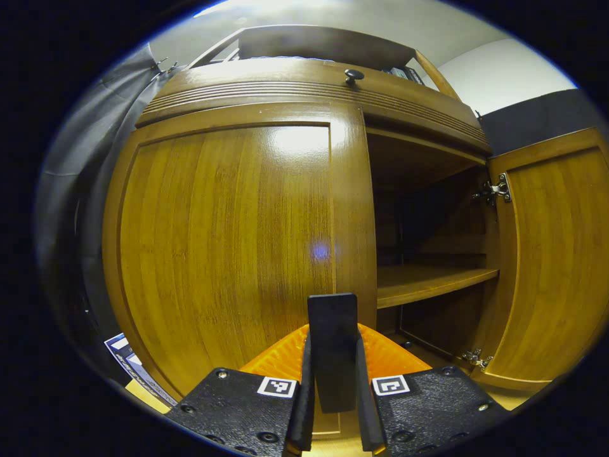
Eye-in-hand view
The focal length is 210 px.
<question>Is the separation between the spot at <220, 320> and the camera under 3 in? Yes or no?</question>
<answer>no</answer>
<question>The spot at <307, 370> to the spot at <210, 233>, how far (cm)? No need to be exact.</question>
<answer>Estimated: 13 cm.</answer>
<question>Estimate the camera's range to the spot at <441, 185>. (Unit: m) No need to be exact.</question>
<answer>Roughly 0.37 m from the viewpoint.</answer>
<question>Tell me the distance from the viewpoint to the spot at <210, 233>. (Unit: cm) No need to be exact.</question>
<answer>15 cm.</answer>
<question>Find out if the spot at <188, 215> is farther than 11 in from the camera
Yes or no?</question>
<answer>no</answer>
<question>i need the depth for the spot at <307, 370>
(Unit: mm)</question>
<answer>78 mm, roughly.</answer>
